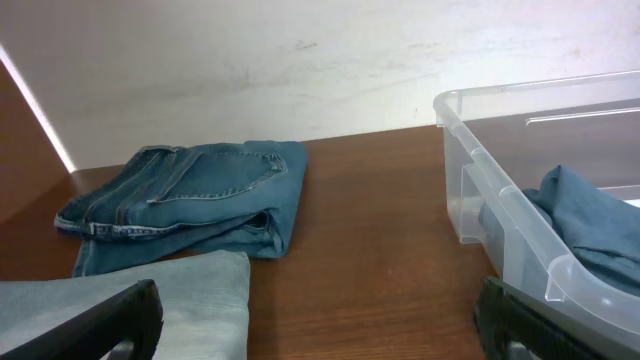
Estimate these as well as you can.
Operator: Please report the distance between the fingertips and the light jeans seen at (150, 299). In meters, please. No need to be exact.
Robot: 0.05 meters
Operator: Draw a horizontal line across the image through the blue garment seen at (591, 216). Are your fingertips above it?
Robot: no
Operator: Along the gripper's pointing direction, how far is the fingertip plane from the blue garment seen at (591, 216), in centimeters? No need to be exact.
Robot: 14 centimeters
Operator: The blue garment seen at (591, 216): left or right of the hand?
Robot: right
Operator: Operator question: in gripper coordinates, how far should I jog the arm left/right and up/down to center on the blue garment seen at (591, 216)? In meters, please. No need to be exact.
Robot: 0.21 meters right, 0.06 meters down
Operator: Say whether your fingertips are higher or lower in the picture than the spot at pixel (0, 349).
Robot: higher
